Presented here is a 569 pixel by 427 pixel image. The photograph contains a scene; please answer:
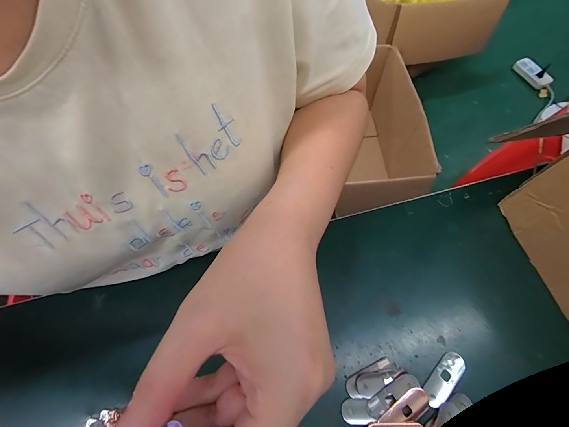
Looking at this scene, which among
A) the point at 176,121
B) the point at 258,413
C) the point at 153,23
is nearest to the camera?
the point at 258,413

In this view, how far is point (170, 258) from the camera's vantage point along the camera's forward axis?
26.9 centimetres

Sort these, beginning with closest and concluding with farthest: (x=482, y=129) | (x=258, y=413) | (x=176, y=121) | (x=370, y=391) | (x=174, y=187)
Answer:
(x=258, y=413) → (x=176, y=121) → (x=174, y=187) → (x=370, y=391) → (x=482, y=129)

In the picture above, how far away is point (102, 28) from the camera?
0.133m

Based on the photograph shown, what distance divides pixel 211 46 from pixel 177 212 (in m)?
0.111

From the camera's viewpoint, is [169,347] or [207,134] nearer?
[169,347]

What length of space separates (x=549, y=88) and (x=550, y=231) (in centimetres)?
133.9

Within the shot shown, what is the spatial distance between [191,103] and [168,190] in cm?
6.1

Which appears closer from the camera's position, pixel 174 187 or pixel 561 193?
pixel 174 187

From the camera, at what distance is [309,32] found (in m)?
0.193

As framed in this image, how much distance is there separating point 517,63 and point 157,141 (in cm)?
163.4

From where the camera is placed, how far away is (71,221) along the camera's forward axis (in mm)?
189

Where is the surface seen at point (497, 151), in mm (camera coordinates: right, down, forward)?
(825, -240, 1099)

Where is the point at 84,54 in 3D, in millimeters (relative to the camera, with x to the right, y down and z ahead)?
(-96, -76, 136)

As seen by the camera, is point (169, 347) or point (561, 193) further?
point (561, 193)

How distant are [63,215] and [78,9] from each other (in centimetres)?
12.2

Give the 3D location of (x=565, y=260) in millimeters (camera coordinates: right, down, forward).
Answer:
(252, 43, 254)

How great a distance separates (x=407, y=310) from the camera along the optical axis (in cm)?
27.5

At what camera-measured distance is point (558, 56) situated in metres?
1.185

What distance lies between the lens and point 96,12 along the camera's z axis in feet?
0.422

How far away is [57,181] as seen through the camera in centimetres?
17.3

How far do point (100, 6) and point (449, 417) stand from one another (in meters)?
0.361

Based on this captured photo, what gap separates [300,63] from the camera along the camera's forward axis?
0.681ft
